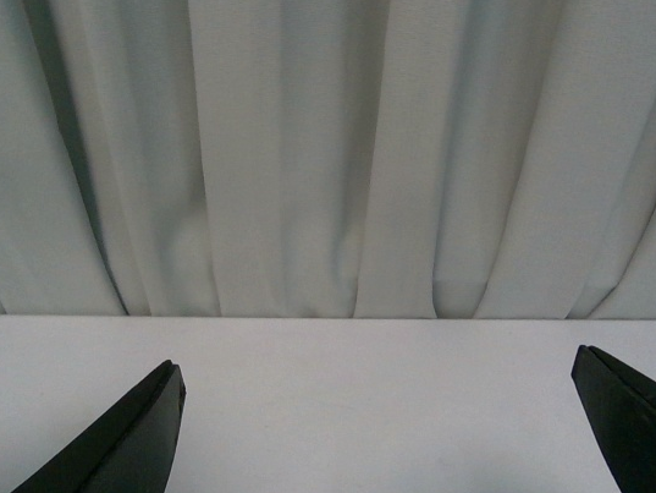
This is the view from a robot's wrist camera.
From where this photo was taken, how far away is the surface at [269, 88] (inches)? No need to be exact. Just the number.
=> 14
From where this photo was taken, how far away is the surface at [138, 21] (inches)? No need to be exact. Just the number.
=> 14
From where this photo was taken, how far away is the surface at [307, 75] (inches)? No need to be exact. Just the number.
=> 14
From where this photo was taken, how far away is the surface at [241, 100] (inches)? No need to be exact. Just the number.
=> 14
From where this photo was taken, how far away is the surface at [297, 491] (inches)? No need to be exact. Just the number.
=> 14
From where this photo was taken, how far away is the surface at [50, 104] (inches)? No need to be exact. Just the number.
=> 15
